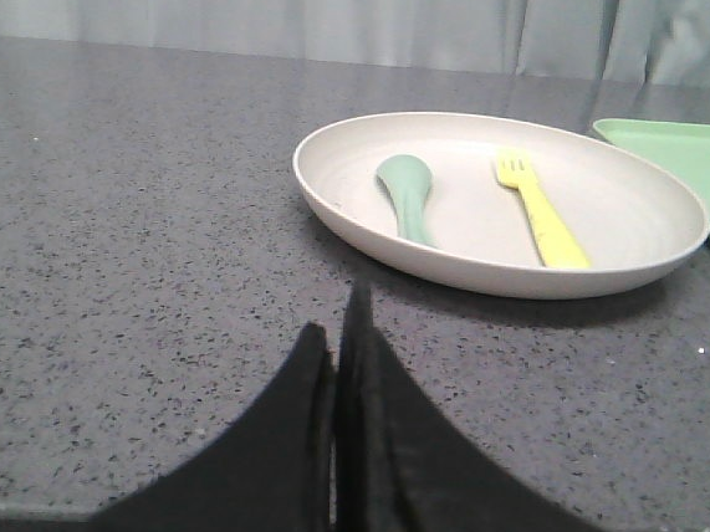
Estimate, in the real 3D scene, the distance from the surface at (312, 408) to the surface at (466, 126). Reply in plain English. About 38.9 cm.
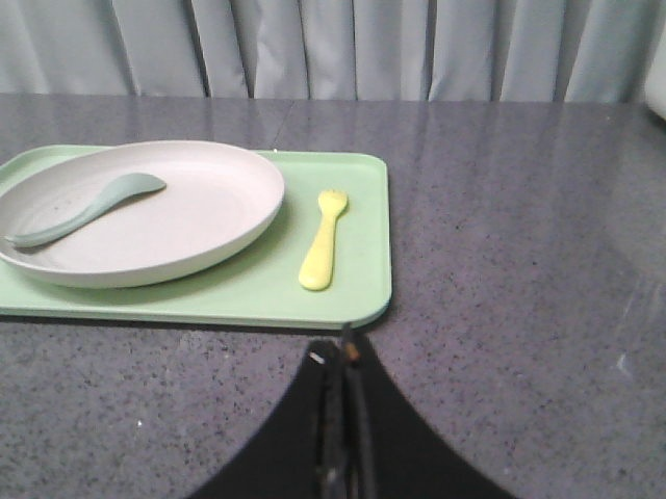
Estimate, in the real 3D scene, the distance from the surface at (280, 292) to the surface at (570, 321). Reply in plain English. About 18.8 cm.
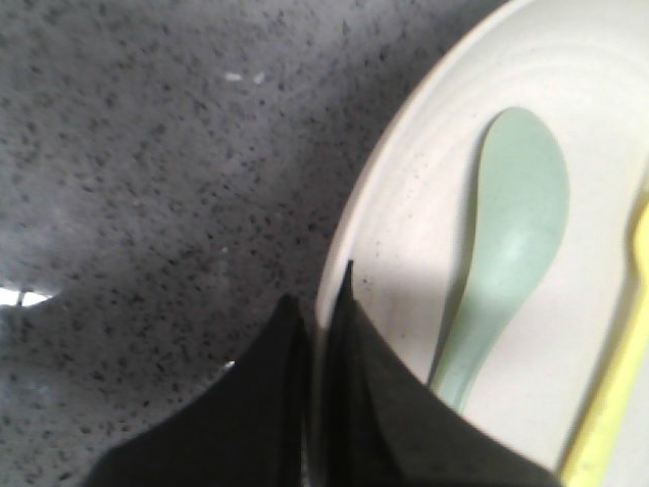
Estimate, in the real 3D scene, the distance from the surface at (501, 147) to the surface at (209, 189). Reply in plain English. About 9.9 cm.
